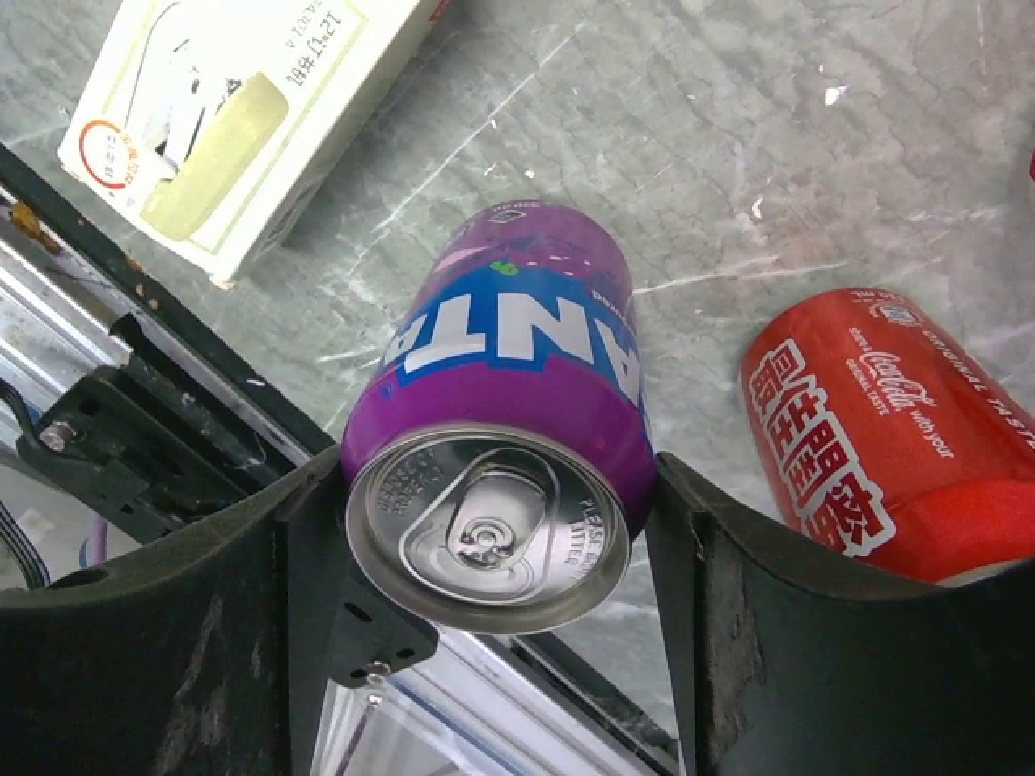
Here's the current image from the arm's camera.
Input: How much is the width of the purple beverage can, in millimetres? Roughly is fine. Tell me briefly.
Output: For the purple beverage can, the width is 59 mm.
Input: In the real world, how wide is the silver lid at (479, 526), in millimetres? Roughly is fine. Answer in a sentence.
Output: The breadth of the silver lid at (479, 526) is about 53 mm.
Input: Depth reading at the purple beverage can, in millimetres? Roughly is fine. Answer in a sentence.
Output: Measured from the camera, the purple beverage can is 112 mm away.
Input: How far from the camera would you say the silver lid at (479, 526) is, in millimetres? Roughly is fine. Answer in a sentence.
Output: From the viewpoint of this photo, the silver lid at (479, 526) is 120 mm away.
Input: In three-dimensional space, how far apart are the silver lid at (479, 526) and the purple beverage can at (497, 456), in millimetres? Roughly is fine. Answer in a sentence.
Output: A straight line from the silver lid at (479, 526) to the purple beverage can at (497, 456) would be 17 mm long.
